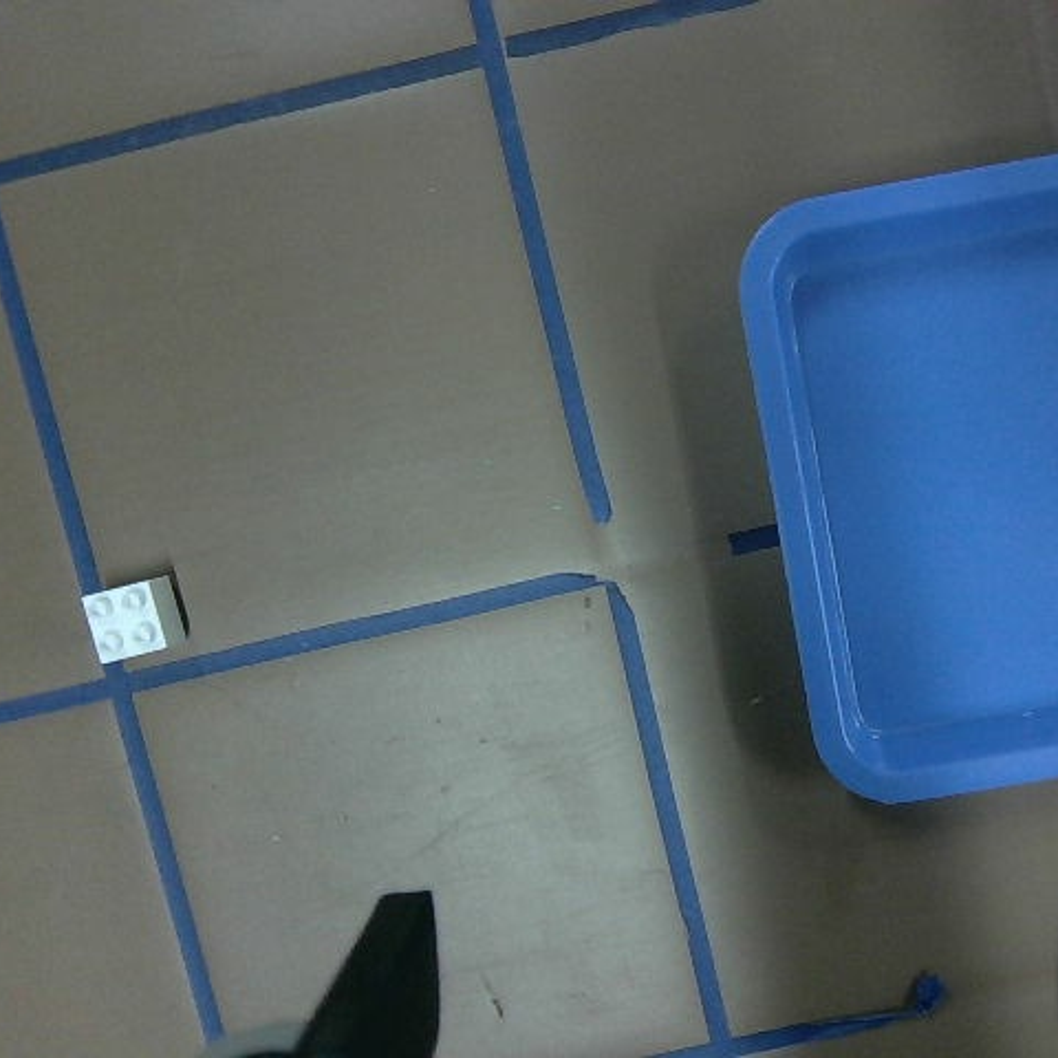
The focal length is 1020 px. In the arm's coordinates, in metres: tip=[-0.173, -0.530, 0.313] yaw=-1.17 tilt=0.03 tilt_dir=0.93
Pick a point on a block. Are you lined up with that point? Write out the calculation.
Block: pixel (133, 618)
Going straight down, the gripper lands at: (712, 599)
Gap right in the picture: about -0.273 m
Gap up in the picture: about -0.007 m
Picture right, in the arm's axes = (cos(yaw), sin(yaw)) = (cos(-1.17), sin(-1.17)) = (0.390, -0.921)
Picture up, in the arm's axes = (-sin(yaw), cos(yaw)) = (0.921, 0.390)
Move = gap right * picture right + gap up * picture up = -0.273 * (0.390, -0.921) + (-0.007) * (0.921, 0.390) = (-0.113, 0.249) m
Target = tip + move = (-0.173, -0.530) + (-0.113, 0.249) = (-0.286, -0.281) m
Length of the move = sqrt((-0.113)^2 + 0.249^2) = 0.273 m
Lined up (within 0.02 m)? 0.273 >= 0.02, so no
